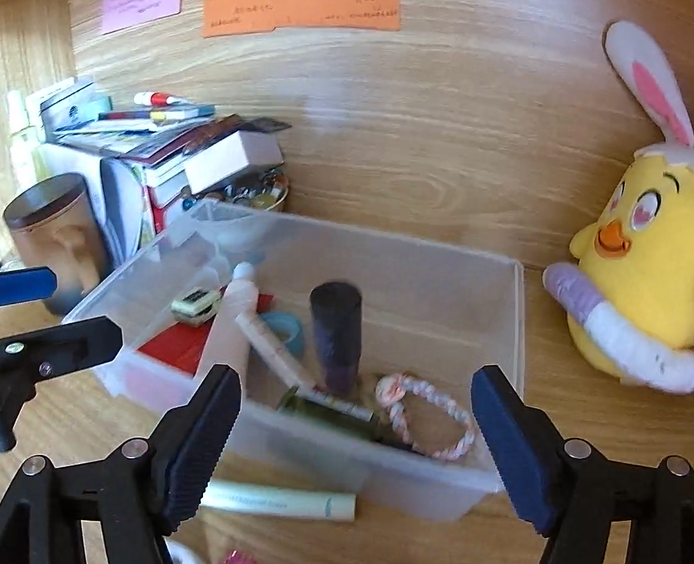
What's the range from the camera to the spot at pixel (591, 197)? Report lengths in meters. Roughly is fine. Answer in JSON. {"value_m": 0.29}
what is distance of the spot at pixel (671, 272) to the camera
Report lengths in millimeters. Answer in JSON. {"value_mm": 165}
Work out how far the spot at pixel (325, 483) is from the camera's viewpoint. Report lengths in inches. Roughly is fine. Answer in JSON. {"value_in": 8}
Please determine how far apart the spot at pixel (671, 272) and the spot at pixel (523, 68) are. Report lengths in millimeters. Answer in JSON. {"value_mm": 199}
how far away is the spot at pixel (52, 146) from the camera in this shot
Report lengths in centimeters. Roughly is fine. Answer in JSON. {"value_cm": 28}
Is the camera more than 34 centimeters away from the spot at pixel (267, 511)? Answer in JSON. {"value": false}
